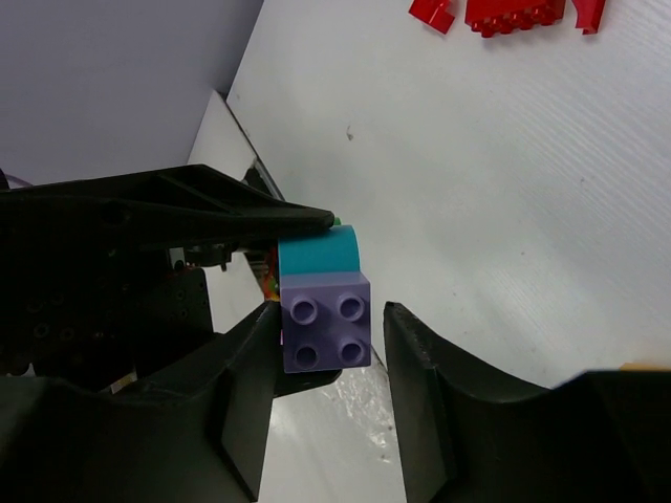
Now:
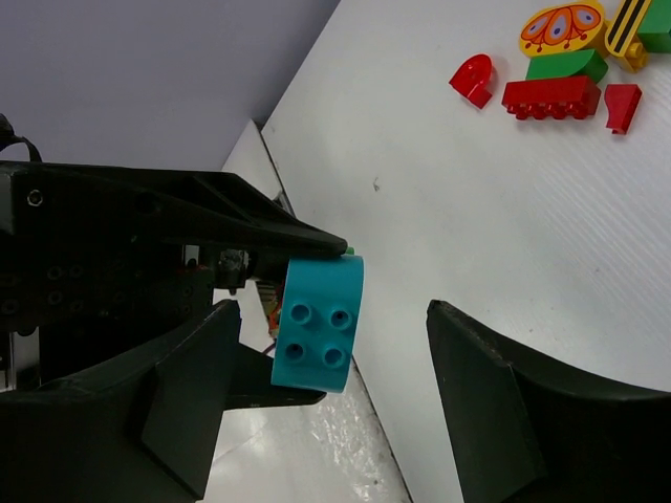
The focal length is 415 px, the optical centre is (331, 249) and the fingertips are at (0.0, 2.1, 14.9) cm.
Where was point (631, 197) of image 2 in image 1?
[609, 98]
